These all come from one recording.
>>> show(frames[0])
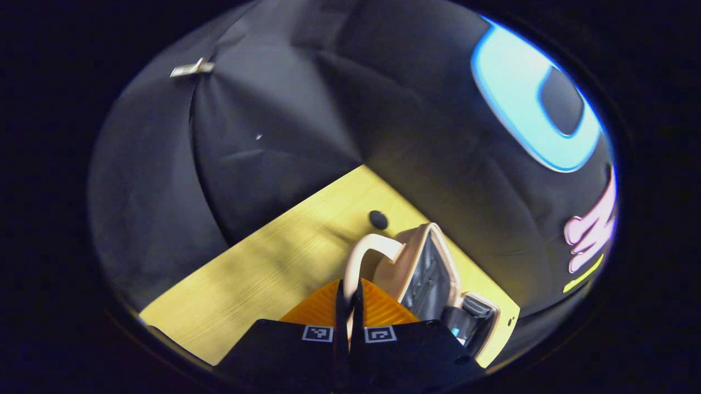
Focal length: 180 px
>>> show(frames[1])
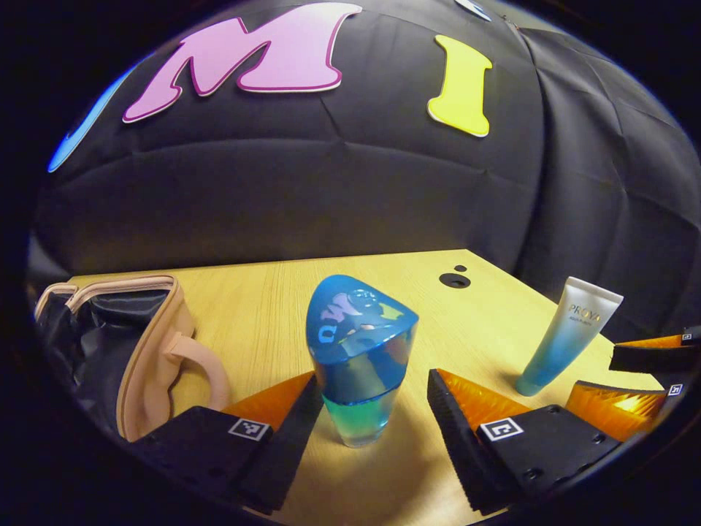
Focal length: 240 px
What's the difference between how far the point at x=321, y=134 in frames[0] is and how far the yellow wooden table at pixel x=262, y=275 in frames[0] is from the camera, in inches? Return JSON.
{"estimate_in": 7.9}
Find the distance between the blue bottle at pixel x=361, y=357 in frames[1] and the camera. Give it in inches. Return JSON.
{"estimate_in": 2.5}
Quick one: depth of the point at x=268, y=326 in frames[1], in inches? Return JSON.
{"estimate_in": 10.4}
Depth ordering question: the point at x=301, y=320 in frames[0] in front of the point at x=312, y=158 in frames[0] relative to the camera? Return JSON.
{"estimate": true}
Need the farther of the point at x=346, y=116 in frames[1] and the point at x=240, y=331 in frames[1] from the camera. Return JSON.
{"estimate": "point at x=346, y=116 in frames[1]"}
